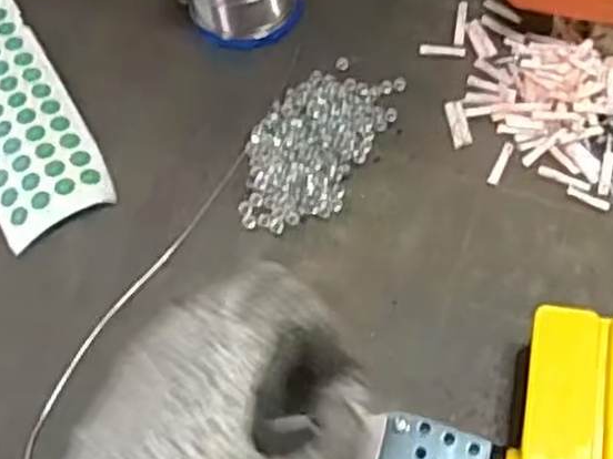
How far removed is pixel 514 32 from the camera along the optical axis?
0.455 m

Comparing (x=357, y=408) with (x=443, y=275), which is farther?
(x=443, y=275)

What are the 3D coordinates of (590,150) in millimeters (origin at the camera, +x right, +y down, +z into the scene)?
(149, -42, 420)

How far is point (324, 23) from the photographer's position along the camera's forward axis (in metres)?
0.478

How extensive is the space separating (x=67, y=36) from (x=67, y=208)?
0.117 meters

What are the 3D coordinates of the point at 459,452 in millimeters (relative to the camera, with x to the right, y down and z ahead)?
(62, 90, 335)

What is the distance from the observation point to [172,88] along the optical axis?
0.464 m

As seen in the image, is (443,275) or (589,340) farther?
(443,275)

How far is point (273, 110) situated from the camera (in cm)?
44.2

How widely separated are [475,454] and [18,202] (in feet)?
0.831

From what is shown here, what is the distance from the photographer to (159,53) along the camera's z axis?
1.567 ft

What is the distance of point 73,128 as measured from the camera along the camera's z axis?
446mm

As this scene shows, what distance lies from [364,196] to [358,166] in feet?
0.058

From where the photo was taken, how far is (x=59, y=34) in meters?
0.481

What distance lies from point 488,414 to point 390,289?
0.075 metres

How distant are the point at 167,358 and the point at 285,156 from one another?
0.544 ft

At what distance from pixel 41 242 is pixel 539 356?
24.4cm

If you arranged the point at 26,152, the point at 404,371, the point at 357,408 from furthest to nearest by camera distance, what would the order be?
the point at 26,152, the point at 404,371, the point at 357,408

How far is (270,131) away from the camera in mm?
437

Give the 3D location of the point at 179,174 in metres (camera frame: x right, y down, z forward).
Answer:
(-0.065, -0.029, 0.436)

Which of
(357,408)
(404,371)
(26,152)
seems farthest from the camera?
(26,152)

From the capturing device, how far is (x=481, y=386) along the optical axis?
377 millimetres

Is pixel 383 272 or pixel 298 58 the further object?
pixel 298 58
